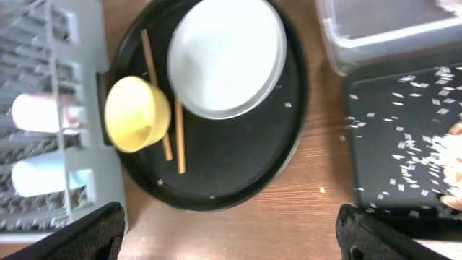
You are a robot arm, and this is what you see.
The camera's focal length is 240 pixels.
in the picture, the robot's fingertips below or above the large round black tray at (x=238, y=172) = below
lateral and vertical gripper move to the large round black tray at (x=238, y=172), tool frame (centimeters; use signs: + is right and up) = 1, -13
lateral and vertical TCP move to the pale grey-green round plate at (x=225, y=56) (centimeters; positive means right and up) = -1, 2
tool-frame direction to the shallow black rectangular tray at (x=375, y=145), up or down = down
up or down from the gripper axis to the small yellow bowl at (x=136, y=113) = down
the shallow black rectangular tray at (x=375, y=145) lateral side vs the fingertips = right
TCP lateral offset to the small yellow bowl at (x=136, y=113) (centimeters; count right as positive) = -17
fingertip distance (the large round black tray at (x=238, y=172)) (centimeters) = 26
